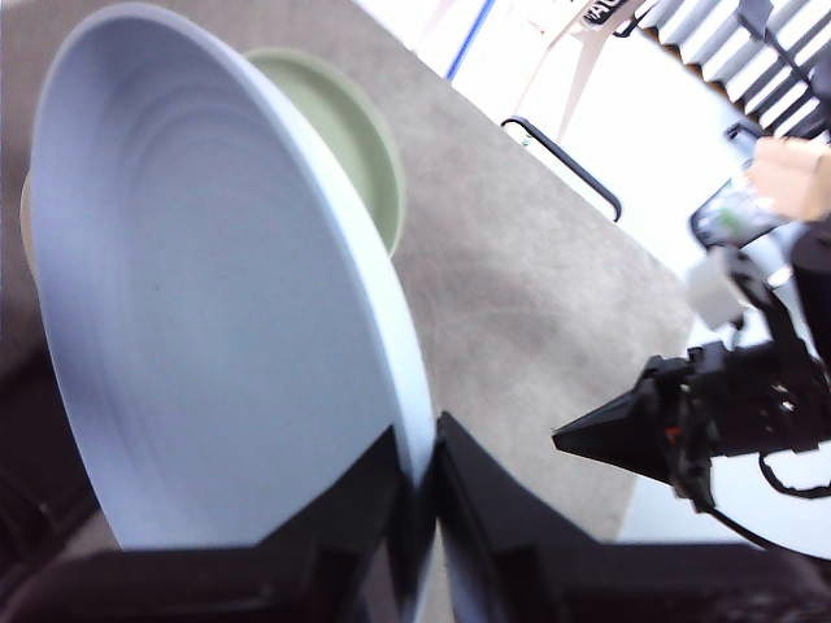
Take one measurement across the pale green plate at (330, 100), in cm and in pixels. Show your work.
Physical size ≈ 14.9 cm
Edge pixels: (287, 50), (403, 209)
Size in the image = √((403 - 287)² + (209 - 50)²) = 197 px
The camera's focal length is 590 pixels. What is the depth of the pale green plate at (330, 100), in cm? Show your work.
Depth = focal length × physical size / size in the image = 590 × 14.9 / 197 = 44.6 cm
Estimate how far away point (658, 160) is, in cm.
253.7
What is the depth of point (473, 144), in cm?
78.5
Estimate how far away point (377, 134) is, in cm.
45.8
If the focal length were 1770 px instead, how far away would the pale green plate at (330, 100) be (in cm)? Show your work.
Depth = focal length × physical size / size in the image = 1770 × 14.9 / 197 = 133.9 cm
